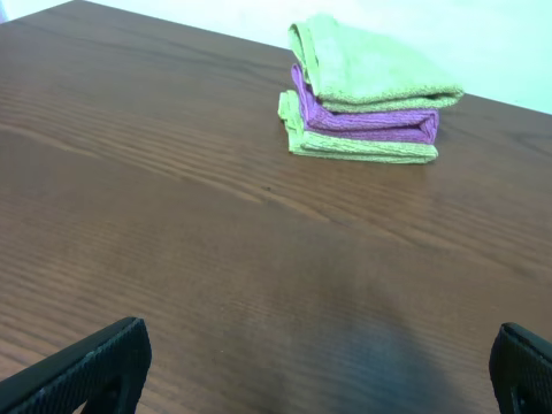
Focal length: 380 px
1. Please say if the green cloth at <369, 75> is on the left or right of the tool. Use a full sentence.
The lateral correction needed for the green cloth at <369, 75> is to the right.
2. How much approach distance remains between the fingertips and the green cloth at <369, 75> (cm)? Use a full sentence.
The forward offset of the green cloth at <369, 75> from the gripper's fingertips along the approach axis is 30.0 centimeters.
3. does the purple cloth at <408, 125> fall within 70 centimeters of gripper tips
Yes
4. Please tell me how far I should go up or down in the end effector's frame to center on the green cloth at <369, 75>. Answer in cm. Use a full sentence.
To line the gripper up with the green cloth at <369, 75> in its own frame, it must move 2.9 centimeters up.
